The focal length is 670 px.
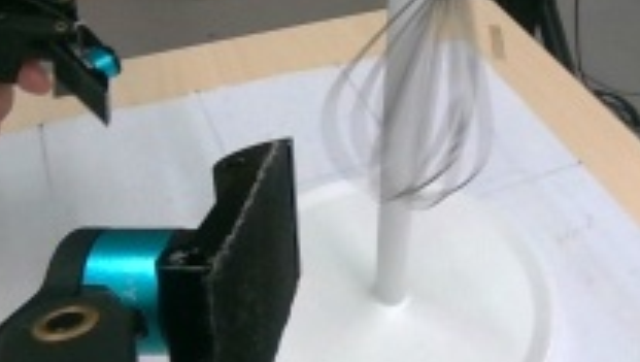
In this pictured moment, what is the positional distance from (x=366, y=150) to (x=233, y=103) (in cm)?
12.5

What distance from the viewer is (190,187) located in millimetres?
508

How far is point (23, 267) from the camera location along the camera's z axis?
0.459 metres

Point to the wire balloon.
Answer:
[412,125]

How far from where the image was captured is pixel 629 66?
174.1 cm

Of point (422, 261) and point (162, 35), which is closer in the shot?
point (422, 261)

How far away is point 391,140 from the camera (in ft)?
1.057

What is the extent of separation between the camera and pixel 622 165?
1.738ft

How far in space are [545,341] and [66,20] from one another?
313 mm

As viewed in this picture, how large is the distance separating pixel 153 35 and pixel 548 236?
1543 millimetres

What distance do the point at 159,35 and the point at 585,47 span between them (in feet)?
3.808

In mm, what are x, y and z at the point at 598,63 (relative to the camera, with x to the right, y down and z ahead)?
(760, -321, 1750)

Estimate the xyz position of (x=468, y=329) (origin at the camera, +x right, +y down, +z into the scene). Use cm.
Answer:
(9.0, 9.0, 40.3)

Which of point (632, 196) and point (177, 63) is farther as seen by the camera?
point (177, 63)

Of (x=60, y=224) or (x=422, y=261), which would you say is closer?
(x=422, y=261)

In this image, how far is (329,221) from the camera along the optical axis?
0.468m

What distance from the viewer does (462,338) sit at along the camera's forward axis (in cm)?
39.8

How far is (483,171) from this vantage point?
515mm
